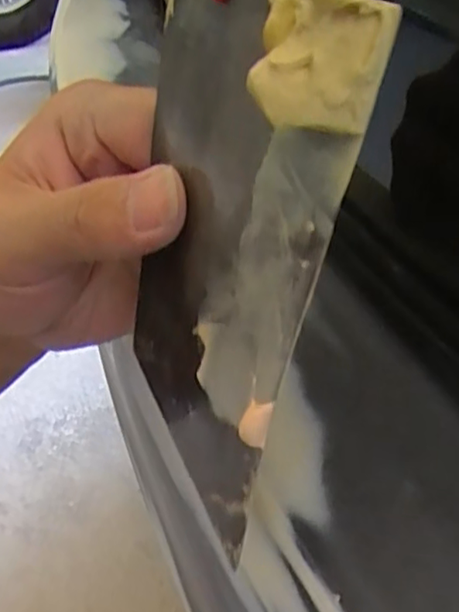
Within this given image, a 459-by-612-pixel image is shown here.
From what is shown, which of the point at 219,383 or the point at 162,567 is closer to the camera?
the point at 219,383

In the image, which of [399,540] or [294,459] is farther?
[294,459]

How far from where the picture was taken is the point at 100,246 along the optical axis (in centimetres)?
16.3

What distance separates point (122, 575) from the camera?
781 mm

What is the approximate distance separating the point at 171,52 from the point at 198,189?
0.037 m

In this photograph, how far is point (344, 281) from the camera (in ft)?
0.751

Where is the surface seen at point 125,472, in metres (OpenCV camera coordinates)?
(-0.151, 0.244, 0.891)

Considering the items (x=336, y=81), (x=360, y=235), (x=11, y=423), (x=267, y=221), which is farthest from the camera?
(x=11, y=423)

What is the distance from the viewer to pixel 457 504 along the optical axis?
16.3 cm

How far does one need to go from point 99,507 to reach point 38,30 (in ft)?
5.526

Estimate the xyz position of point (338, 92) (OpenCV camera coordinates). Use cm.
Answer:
(1.8, -3.5, 9.9)

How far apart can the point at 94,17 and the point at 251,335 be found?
0.411 m

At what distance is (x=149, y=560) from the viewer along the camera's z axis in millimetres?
792

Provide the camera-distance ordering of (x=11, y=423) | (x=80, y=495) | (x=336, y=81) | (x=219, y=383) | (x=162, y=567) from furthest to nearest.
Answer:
(x=11, y=423), (x=80, y=495), (x=162, y=567), (x=219, y=383), (x=336, y=81)

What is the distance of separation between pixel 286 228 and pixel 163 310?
0.063m

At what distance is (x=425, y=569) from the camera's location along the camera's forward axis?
0.151 metres

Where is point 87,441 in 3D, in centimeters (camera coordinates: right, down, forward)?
(-21.9, 20.9, 94.5)

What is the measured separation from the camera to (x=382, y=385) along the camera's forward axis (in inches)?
7.60

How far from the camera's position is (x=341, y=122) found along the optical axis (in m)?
0.103

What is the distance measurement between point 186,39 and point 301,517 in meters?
0.128

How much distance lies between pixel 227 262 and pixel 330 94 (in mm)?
50

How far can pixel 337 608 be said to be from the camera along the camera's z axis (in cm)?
14.9
